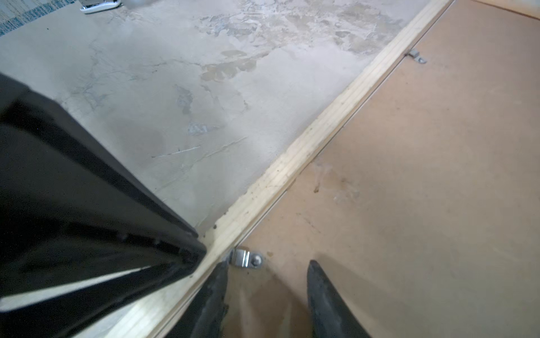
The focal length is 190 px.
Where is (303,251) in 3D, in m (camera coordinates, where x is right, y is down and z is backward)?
(0.021, 0.045, -0.107)

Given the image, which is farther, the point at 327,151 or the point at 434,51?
the point at 434,51

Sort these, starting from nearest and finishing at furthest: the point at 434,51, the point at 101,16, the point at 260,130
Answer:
the point at 260,130 → the point at 434,51 → the point at 101,16

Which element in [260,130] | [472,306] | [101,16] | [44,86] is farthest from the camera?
[101,16]

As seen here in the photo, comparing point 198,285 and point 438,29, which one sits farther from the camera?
point 438,29

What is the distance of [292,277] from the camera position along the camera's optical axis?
102mm

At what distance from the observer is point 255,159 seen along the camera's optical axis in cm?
14.6

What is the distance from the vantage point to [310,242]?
109 mm

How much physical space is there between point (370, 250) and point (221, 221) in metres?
0.085

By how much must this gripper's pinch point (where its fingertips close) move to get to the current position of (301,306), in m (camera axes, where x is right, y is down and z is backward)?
(0.018, 0.015, -0.001)

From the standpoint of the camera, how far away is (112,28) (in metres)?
0.257

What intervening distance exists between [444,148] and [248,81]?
0.165 meters

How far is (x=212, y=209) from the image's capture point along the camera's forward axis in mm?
131

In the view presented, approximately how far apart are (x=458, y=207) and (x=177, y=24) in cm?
33.0

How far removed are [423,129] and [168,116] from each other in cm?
21.0

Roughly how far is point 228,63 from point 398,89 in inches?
6.33

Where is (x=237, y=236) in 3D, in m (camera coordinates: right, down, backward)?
(-0.016, 0.036, -0.105)

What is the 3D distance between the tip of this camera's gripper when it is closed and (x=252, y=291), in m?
0.014

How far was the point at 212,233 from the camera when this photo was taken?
106 mm

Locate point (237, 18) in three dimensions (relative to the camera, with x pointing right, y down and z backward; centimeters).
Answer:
(-3.7, -17.5, -23.9)

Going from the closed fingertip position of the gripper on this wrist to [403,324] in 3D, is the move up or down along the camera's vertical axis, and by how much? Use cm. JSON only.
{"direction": "down", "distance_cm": 2.0}

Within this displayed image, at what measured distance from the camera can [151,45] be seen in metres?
0.230

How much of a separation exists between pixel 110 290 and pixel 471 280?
0.165m

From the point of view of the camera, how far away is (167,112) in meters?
0.176

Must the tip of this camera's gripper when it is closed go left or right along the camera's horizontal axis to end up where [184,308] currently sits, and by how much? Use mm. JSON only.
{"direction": "left", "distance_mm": 41}

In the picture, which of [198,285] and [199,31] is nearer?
[198,285]

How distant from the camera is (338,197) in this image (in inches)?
4.74
